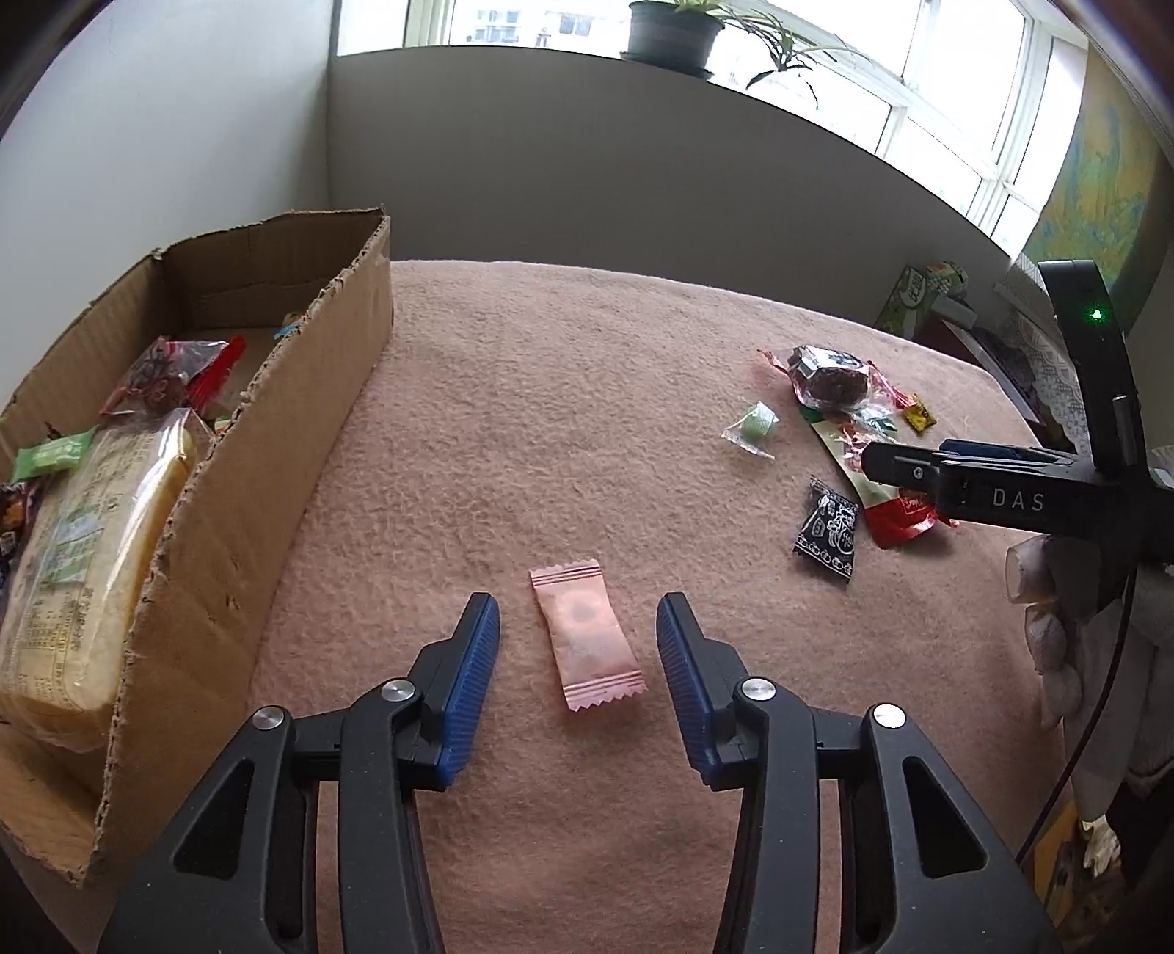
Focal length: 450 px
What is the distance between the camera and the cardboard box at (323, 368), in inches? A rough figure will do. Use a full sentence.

The z-distance from the camera to the cardboard box at (323, 368) is 5 inches.

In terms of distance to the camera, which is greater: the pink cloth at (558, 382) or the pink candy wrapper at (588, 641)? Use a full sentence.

Measured from the camera, the farther of the pink cloth at (558, 382) and the pink candy wrapper at (588, 641) is the pink cloth.

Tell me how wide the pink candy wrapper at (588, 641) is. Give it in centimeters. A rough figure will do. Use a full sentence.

Side to side, the width of the pink candy wrapper at (588, 641) is about 2 centimeters.

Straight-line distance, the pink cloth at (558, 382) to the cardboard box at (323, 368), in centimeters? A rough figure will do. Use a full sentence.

The pink cloth at (558, 382) and the cardboard box at (323, 368) are 10 centimeters apart.

